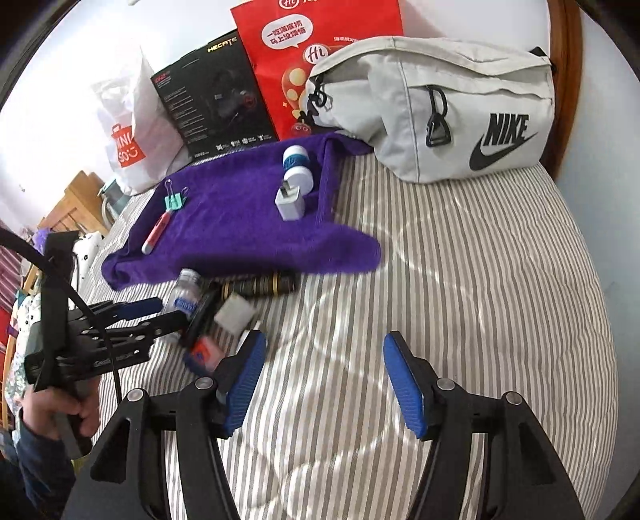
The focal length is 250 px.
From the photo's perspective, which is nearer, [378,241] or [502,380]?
[502,380]

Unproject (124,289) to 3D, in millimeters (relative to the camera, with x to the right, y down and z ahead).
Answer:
(-323, 28, 298)

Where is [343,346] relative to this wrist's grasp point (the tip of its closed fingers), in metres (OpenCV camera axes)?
(0.013, 0.025, 0.067)

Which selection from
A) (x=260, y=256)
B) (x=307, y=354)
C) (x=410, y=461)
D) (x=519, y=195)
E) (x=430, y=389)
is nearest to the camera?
(x=430, y=389)

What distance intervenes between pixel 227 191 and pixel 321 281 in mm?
231

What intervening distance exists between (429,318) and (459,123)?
0.668ft

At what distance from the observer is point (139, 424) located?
0.047 metres

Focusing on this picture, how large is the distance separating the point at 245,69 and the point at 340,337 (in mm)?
415

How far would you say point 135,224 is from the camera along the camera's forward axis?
32.1 cm

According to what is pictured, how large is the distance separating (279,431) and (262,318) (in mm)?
106

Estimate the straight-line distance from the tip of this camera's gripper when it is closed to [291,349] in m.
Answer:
0.085

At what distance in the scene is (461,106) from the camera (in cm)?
18.6

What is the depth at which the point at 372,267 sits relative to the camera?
22.5 centimetres

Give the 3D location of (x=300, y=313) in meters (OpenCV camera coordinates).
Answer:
(-0.023, 0.037, 0.221)

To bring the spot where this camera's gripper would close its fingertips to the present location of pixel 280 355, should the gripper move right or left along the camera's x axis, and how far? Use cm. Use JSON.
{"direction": "left", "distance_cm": 4.0}

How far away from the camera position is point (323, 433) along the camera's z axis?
15.9 centimetres

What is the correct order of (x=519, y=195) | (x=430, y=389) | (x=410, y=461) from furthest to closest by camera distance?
1. (x=519, y=195)
2. (x=410, y=461)
3. (x=430, y=389)

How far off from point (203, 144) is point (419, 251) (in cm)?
46.6

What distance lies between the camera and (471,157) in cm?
22.6

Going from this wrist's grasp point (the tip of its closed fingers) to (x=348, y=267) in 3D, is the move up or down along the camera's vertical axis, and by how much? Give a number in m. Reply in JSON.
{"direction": "up", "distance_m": 0.041}

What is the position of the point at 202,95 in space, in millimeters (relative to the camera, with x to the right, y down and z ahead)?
(-222, -320, 319)

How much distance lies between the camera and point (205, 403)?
0.064 metres

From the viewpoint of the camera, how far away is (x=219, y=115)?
1.179 feet

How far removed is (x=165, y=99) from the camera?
314 mm

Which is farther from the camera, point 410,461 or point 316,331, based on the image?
point 316,331

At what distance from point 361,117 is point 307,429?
1.035ft

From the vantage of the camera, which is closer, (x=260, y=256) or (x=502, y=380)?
(x=502, y=380)
